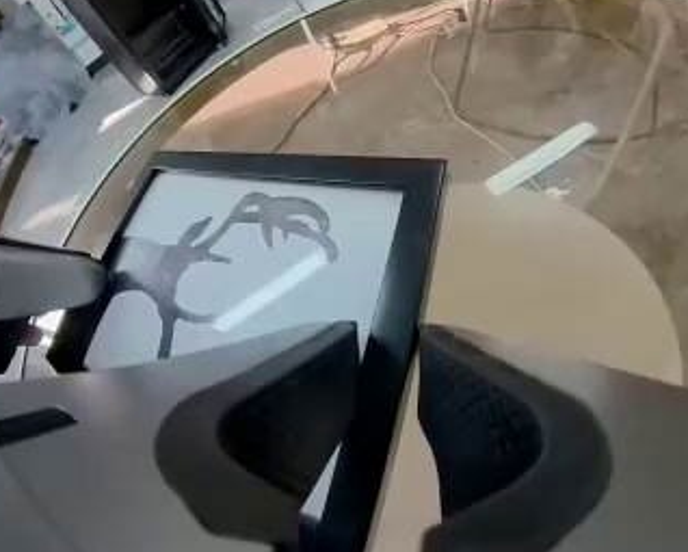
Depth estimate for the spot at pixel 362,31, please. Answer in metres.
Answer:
0.232 metres
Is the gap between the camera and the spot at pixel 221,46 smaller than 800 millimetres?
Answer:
No
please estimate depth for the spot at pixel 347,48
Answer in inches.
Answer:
9.5 inches
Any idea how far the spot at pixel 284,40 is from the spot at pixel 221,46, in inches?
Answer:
56.9 inches
